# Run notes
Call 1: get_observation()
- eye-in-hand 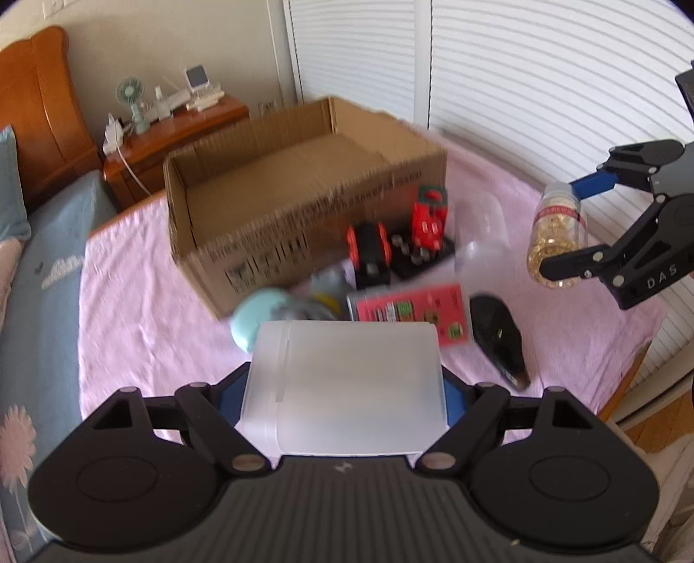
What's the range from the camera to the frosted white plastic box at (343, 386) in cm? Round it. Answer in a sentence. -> The frosted white plastic box at (343, 386) appears at a camera distance of 12 cm.
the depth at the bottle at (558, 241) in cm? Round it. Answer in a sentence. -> The camera is separated from the bottle at (558, 241) by 17 cm.
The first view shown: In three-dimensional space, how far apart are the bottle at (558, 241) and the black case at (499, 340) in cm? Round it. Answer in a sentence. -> The distance separating the bottle at (558, 241) and the black case at (499, 340) is roughly 9 cm.
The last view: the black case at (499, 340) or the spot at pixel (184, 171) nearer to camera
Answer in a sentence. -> Of the black case at (499, 340) and the spot at pixel (184, 171), the shallower in depth is the black case at (499, 340).
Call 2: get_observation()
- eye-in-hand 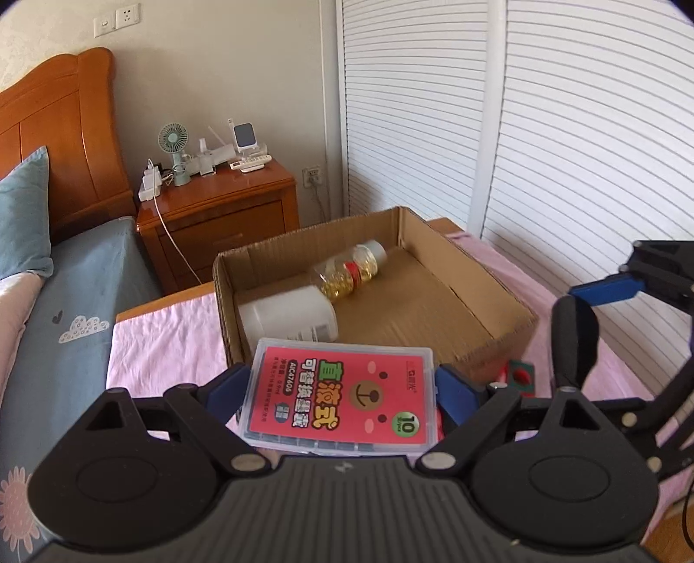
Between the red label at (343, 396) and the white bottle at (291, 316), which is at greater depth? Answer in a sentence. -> Seen from the camera, of the red label at (343, 396) and the white bottle at (291, 316) the further one is the white bottle.
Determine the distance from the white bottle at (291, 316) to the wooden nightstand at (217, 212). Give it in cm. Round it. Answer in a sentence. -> Taking depth into account, the white bottle at (291, 316) and the wooden nightstand at (217, 212) are 66 cm apart.
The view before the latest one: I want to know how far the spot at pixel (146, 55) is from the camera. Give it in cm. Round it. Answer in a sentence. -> Seen from the camera, the spot at pixel (146, 55) lies at a depth of 77 cm.
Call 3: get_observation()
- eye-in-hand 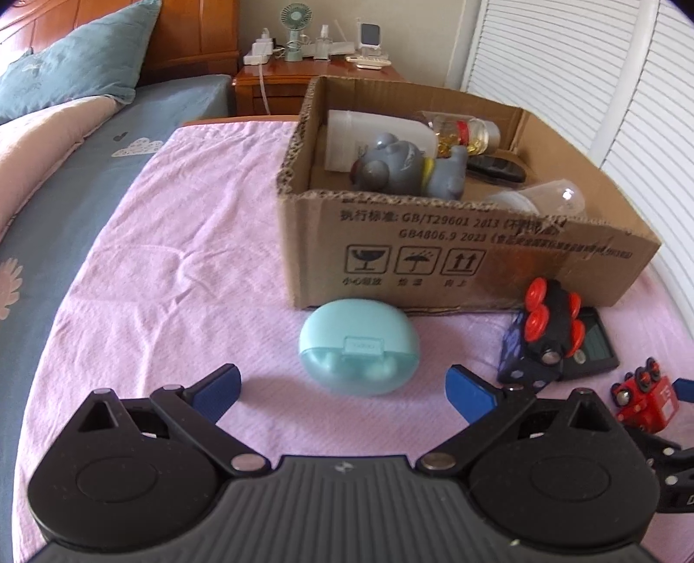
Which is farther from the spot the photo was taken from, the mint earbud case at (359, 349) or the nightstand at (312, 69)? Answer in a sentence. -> Between the nightstand at (312, 69) and the mint earbud case at (359, 349), the one that lies farther from the camera is the nightstand.
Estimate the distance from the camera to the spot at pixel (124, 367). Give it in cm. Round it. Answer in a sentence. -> In this image, the depth of the spot at pixel (124, 367) is roughly 15 cm.
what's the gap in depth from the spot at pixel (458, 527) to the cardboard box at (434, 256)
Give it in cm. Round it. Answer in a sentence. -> Depth-wise, the cardboard box at (434, 256) exceeds the spot at pixel (458, 527) by 11 cm.
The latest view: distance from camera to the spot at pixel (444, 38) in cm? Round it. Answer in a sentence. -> Measured from the camera, the spot at pixel (444, 38) is 90 cm away.
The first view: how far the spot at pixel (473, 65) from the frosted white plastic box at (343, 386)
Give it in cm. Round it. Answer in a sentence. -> In the real scene, the spot at pixel (473, 65) and the frosted white plastic box at (343, 386) are separated by 65 cm, point to point.
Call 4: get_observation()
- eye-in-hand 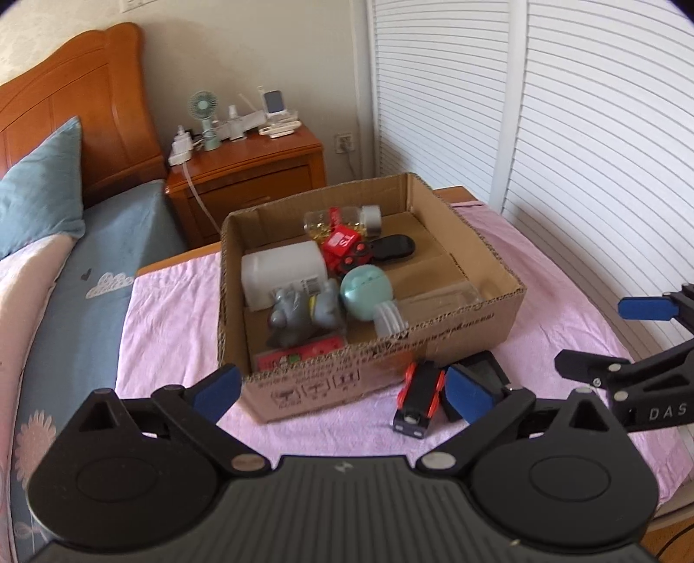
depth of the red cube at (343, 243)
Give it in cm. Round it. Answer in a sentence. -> The camera depth at the red cube at (343, 243) is 34 cm.
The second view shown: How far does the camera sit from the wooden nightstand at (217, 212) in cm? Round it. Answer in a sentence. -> The distance from the camera to the wooden nightstand at (217, 212) is 83 cm.
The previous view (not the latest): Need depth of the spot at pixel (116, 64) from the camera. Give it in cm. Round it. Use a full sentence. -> The distance between the camera and the spot at pixel (116, 64) comes out to 53 cm.
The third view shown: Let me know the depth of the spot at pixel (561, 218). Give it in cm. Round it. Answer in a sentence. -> From the lens, the spot at pixel (561, 218) is about 13 cm away.
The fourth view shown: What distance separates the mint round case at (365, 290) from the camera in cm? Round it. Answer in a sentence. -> The camera depth at the mint round case at (365, 290) is 29 cm.
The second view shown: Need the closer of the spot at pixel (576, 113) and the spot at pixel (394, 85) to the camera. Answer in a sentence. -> Out of the spot at pixel (576, 113) and the spot at pixel (394, 85), closest to the camera is the spot at pixel (576, 113).
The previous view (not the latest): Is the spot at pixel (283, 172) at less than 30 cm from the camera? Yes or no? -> Yes
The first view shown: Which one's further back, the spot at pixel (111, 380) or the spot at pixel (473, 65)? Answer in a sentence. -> Of the spot at pixel (111, 380) and the spot at pixel (473, 65), the more distant from the viewpoint is the spot at pixel (473, 65).
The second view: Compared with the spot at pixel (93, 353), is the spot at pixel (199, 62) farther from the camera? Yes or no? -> Yes
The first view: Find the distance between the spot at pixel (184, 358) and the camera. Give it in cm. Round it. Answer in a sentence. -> The spot at pixel (184, 358) has a depth from the camera of 25 cm.
